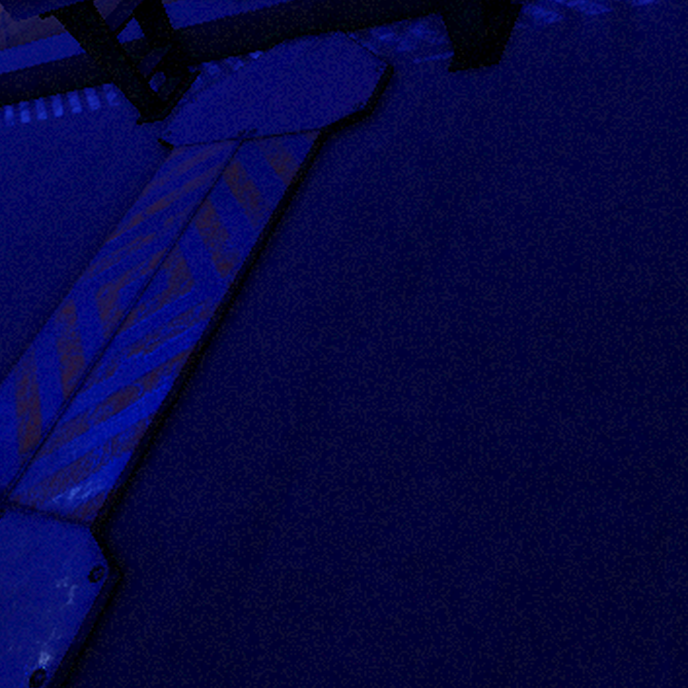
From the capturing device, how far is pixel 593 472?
122 cm

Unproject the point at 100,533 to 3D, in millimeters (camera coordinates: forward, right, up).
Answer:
(1609, -639, -504)

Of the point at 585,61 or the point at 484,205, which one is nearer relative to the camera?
the point at 484,205

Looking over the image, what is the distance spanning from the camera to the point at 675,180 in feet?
5.53

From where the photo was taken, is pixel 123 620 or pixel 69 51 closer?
pixel 123 620

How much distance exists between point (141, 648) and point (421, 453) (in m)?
0.77

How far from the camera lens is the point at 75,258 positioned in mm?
2659

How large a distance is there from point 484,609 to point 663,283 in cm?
88

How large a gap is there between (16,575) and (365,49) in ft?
7.81

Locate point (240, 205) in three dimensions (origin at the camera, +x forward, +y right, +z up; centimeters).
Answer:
(238, -37, 48)

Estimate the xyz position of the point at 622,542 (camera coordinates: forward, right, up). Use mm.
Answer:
(1108, 524, -376)

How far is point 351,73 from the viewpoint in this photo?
2722 millimetres

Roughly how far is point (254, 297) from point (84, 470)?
728 mm

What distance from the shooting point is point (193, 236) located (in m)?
2.36

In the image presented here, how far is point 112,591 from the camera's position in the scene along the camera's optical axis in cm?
146

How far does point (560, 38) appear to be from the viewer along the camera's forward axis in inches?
92.9

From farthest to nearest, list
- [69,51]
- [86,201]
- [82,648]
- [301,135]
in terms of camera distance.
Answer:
[69,51] → [86,201] → [301,135] → [82,648]

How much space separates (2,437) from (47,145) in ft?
7.02

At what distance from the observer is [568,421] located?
4.34 ft

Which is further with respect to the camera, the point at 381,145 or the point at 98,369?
the point at 381,145

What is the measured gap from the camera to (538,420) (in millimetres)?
1354

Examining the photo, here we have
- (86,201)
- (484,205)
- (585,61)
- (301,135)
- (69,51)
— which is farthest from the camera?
(69,51)

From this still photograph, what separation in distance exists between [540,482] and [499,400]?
0.24m
